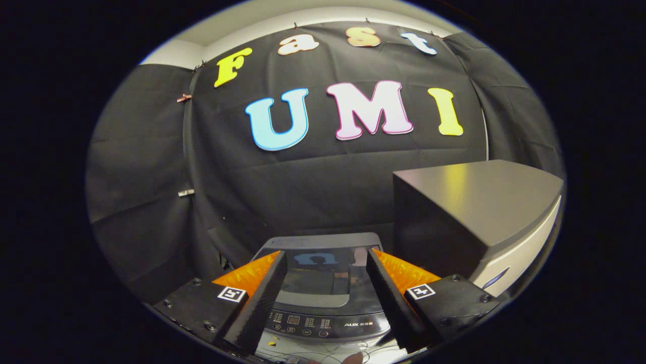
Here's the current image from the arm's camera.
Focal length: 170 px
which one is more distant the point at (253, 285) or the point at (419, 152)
point at (419, 152)
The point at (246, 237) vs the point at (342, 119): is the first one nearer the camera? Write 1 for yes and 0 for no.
0
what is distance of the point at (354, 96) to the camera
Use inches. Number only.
24.8
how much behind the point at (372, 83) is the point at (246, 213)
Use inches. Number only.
9.7
